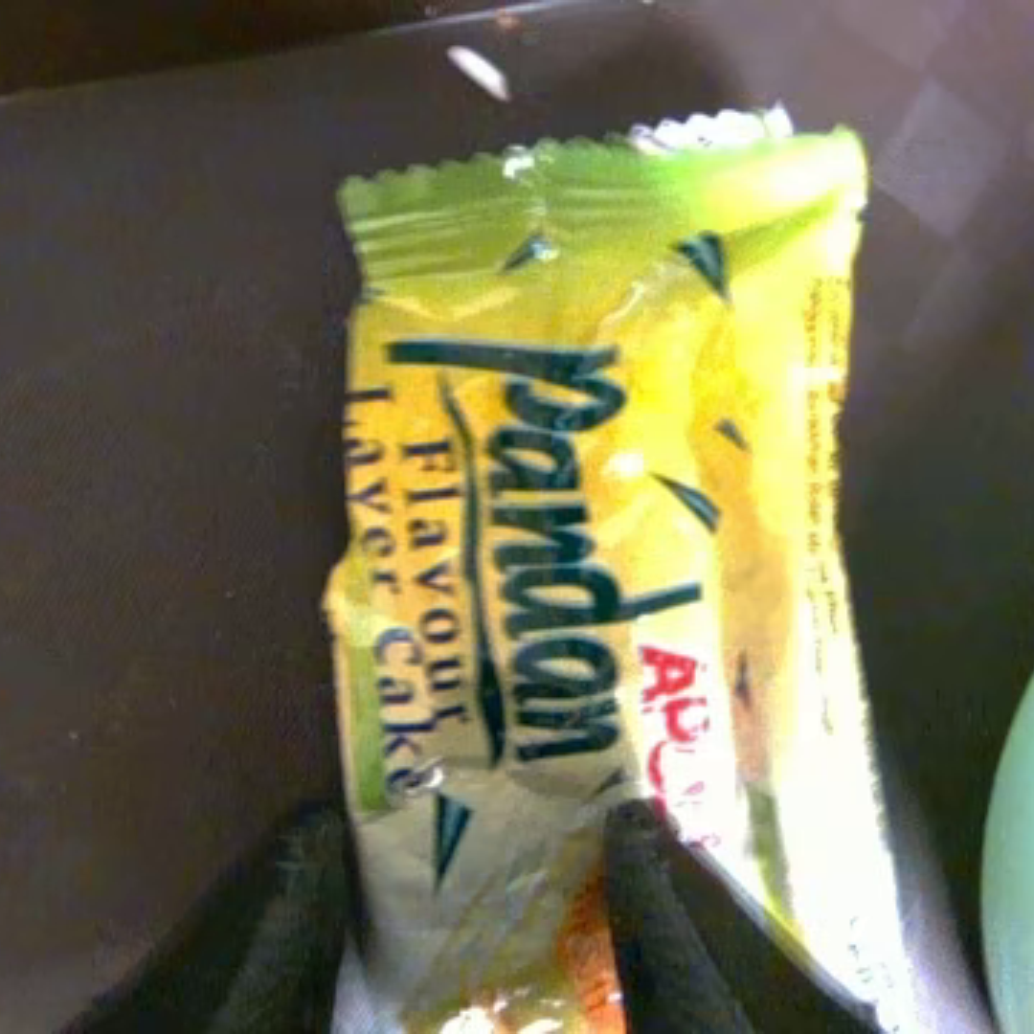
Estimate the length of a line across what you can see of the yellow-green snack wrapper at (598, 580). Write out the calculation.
Real size ≈ 4.7 cm
Edge pixels: (327, 595), (841, 568)
Size in pixels = sqrt((841 - 327)^2 + (595 - 568)^2) = 515 px
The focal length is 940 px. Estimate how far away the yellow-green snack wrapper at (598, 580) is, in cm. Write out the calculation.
Depth = focal length * real size / size in pixels = 940 * 4.7 / 515 = 8.6 cm
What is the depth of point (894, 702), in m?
0.102
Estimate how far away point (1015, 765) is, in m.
0.101
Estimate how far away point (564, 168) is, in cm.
8.3
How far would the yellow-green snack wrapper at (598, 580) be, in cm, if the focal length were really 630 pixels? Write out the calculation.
Depth = focal length * real size / size in pixels = 630 * 4.7 / 515 = 5.7 cm
